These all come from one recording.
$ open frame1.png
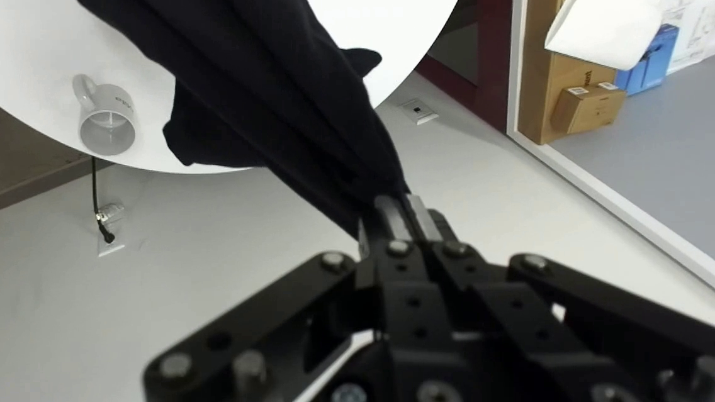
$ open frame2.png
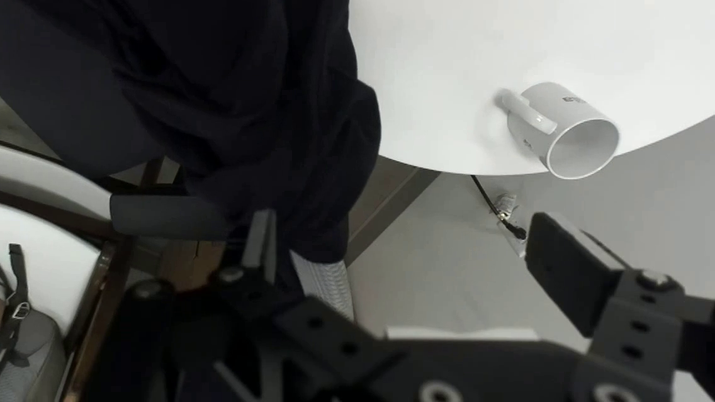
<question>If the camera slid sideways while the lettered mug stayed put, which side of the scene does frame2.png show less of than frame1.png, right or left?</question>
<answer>right</answer>
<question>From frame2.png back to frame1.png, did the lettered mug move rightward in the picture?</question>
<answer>no</answer>
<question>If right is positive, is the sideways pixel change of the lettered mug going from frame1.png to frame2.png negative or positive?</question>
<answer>positive</answer>
